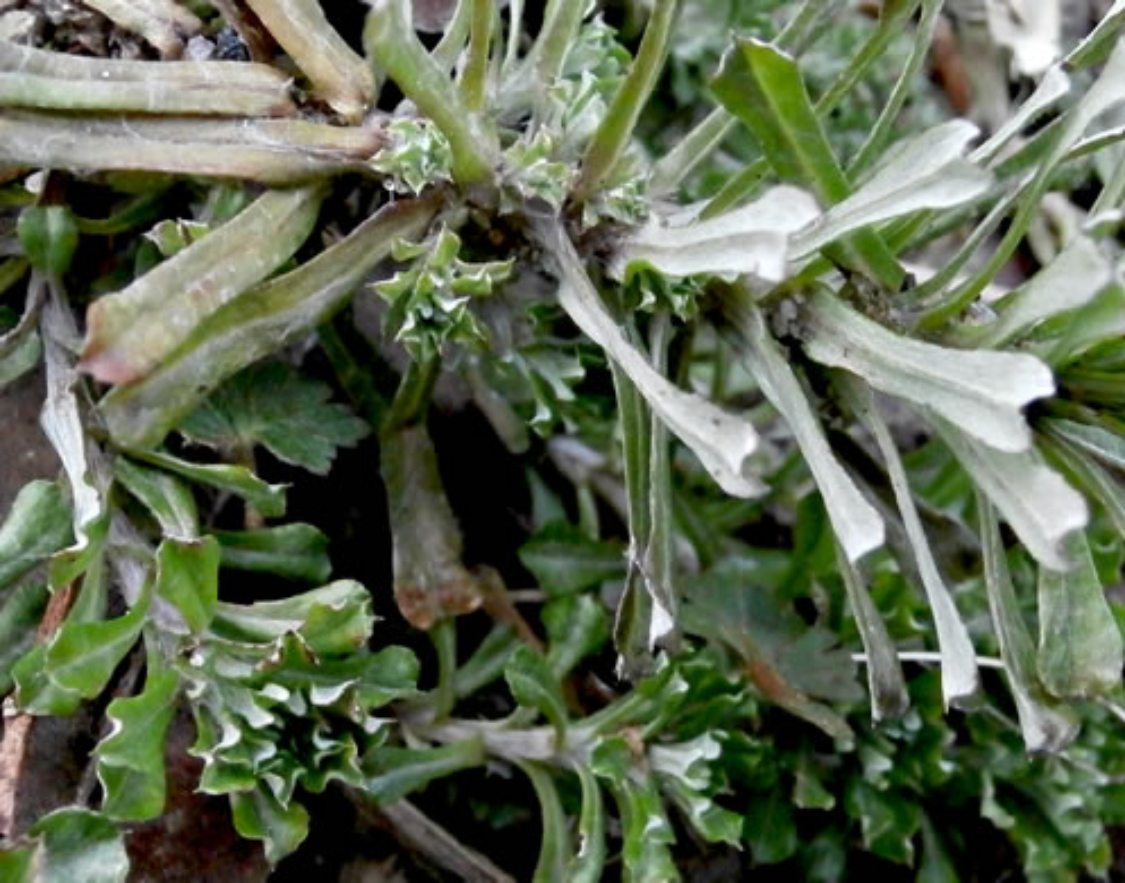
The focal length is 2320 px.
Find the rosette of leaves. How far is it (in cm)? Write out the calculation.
Location: (438, 295)
Endpoints: (410, 354), (460, 238)
Apparent size = √((460 - 410)² + (354 - 238)²) = 126 px
Actual size ≈ 1.4 cm
Distance = focal length · actual size / apparent size = 2320 · 1.4 / 126 = 25.8 cm
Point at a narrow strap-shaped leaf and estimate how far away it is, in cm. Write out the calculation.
Location: (256, 327)
Endpoints: (109, 431), (431, 200)
Apparent size = √((431 - 109)² + (431 - 200)²) = 396 px
Actual size ≈ 4.2 cm
Distance = focal length · actual size / apparent size = 2320 · 4.2 / 396 = 24.6 cm
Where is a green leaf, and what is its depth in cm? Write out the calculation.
Location: (924, 560)
Endpoints: (849, 376), (969, 698)
Apparent size = √((969 - 849)² + (698 - 376)²) = 344 px
Actual size ≈ 3.6 cm
Distance = focal length · actual size / apparent size = 2320 · 3.6 / 344 = 24.3 cm
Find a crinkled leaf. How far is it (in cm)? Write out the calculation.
Location: (657, 390)
Endpoints: (537, 225), (757, 492)
Apparent size = √((757 - 537)² + (492 - 225)²) = 346 px
Actual size ≈ 3.5 cm
Distance = focal length · actual size / apparent size = 2320 · 3.5 / 346 = 23.5 cm
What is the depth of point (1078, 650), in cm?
24.8
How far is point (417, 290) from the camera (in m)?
0.25
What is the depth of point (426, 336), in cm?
25.7
